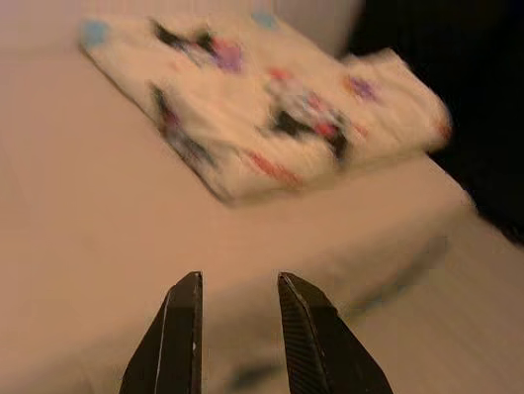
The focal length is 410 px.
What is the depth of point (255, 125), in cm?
76.4
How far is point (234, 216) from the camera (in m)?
0.694
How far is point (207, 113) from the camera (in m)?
0.730
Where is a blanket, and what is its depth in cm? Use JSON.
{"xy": [268, 110], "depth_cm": 81.7}
